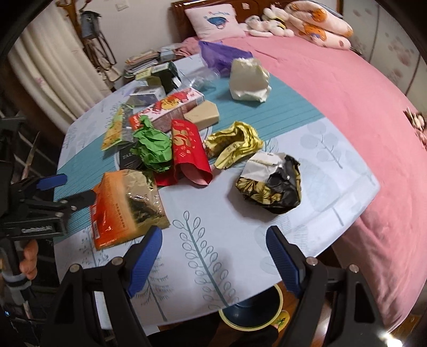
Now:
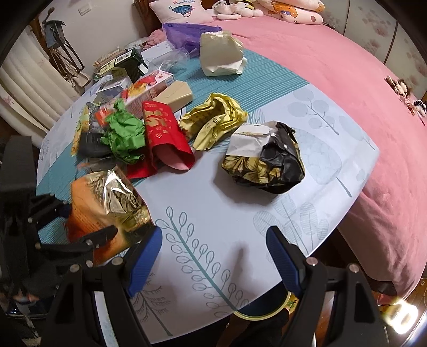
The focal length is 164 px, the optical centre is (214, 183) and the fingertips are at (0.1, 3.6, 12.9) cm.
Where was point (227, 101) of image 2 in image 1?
[247, 129]
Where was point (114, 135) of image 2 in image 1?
[145, 149]
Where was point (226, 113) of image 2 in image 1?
[245, 140]
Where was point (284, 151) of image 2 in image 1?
[286, 181]
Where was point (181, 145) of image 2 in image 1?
[201, 164]
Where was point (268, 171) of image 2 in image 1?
[271, 195]
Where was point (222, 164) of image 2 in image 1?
[236, 183]
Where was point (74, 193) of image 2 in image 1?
[104, 185]
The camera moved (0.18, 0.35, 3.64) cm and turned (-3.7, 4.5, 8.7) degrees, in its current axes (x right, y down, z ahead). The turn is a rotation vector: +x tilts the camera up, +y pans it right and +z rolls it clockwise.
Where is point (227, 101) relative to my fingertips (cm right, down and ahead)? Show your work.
Same point in image 1: (247, 129)
Lens distortion: too large to triangulate
Depth ~ 17.0 cm
Right of the camera ~ 1.5 cm
Down from the camera ~ -9.4 cm
Offset = (right, down, depth) - fingertips = (1.5, -9.4, 17.0) - (0.1, 3.6, 12.9) = (1.4, -13.0, 4.1) cm
Between the fingers? no
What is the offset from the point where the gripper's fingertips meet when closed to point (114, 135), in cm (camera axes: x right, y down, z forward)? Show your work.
Same point in image 1: (145, 149)
Lens distortion: too large to triangulate
Depth ~ 16.0 cm
Right of the camera ~ -11.6 cm
Down from the camera ~ -5.6 cm
Offset = (right, down, depth) - fingertips = (-11.6, -5.6, 16.0) - (0.1, 3.6, 12.9) = (-11.7, -9.2, 3.1) cm
Between the fingers? no
